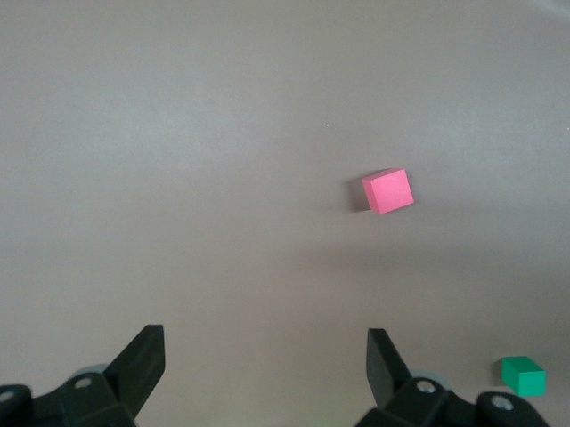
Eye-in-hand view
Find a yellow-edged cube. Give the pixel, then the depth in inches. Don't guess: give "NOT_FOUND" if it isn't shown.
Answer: NOT_FOUND
how far is it the spot at pixel 77,173 to the spot at pixel 116,230
Answer: 4.8in
what is distance between the pink-red cube at 387,190 and the spot at pixel 27,64
Don't guess: give "NOT_FOUND" if it isn't shown.
Answer: 25.3in
Find the green cube and give the pixel. Don't guess: give "NOT_FOUND" if it isn't shown.
Answer: 523,376
Can you measure the spot at pixel 203,174 to the spot at pixel 383,38?
Answer: 15.4in
